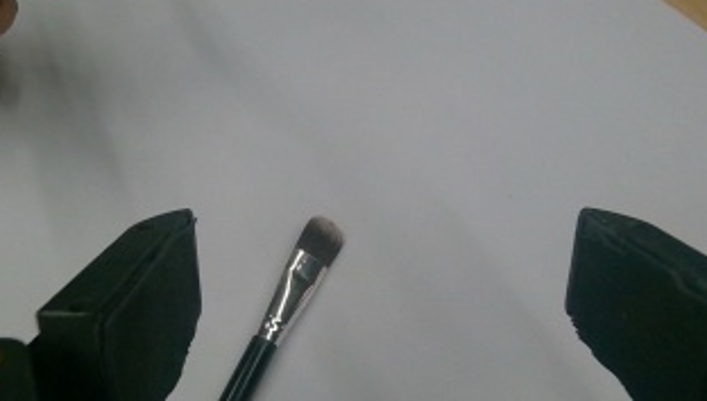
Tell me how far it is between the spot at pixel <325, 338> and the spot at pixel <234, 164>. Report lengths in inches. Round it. The spot at pixel <234, 164> lies at a distance from the spot at pixel <325, 338> of about 4 inches.
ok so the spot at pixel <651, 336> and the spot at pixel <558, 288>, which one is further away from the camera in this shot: As for the spot at pixel <651, 336> and the spot at pixel <558, 288>, the farther away is the spot at pixel <558, 288>.
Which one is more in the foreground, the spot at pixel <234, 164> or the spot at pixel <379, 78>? Of the spot at pixel <234, 164> and the spot at pixel <379, 78>, the shallower in depth is the spot at pixel <234, 164>.
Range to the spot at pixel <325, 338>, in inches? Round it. The distance between the lens and the spot at pixel <325, 338> is 9 inches.
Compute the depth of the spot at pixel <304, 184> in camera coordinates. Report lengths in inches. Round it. The spot at pixel <304, 184> lies at roughly 11 inches from the camera.
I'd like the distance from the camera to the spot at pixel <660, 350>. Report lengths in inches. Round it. The distance from the camera to the spot at pixel <660, 350> comes out to 3 inches.
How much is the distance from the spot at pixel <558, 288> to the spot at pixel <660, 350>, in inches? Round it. The spot at pixel <660, 350> lies at a distance from the spot at pixel <558, 288> of about 7 inches.
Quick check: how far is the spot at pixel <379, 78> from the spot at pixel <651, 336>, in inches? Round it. The estimated distance from the spot at pixel <651, 336> to the spot at pixel <379, 78> is 10 inches.
